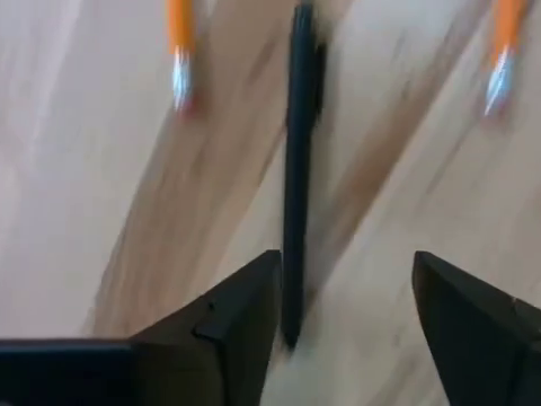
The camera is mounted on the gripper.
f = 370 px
The orange-yellow pencil at x=180, y=88: lateral and vertical shift needed to align the TCP? A rough figure will do. Tell me briefly.
=> Just 6 cm to the left and 5 cm up.
What is the forward (approach-axis) distance from the jaw tips to the orange-yellow pencil at x=180, y=88? A rough figure will do. Tell me briefly.
=> 5 cm forward.
